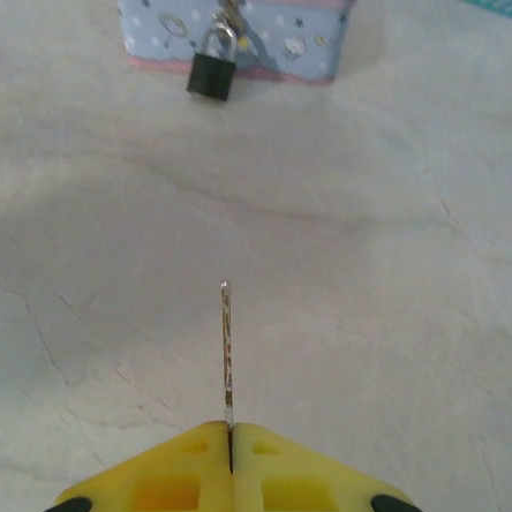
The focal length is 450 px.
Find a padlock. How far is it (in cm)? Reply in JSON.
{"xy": [211, 74], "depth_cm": 32.7}
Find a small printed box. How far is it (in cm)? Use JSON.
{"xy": [291, 40], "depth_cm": 32.8}
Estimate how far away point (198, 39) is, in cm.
33.7
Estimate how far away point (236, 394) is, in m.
0.220
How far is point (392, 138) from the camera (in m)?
0.321
